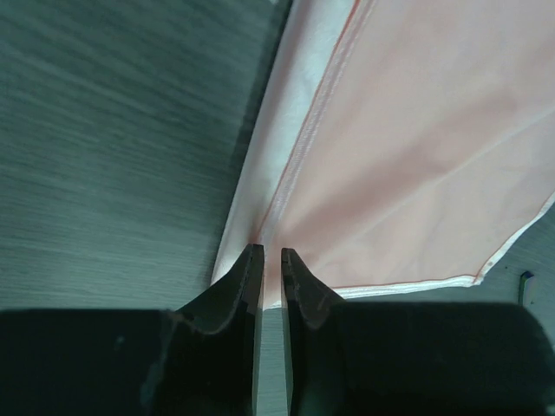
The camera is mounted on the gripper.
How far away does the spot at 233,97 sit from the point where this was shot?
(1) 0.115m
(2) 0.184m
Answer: 1
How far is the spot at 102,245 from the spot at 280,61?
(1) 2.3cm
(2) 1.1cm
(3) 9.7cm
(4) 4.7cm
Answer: 3
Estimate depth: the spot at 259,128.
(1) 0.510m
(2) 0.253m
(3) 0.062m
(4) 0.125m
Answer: 4
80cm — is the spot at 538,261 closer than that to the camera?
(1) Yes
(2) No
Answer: 1
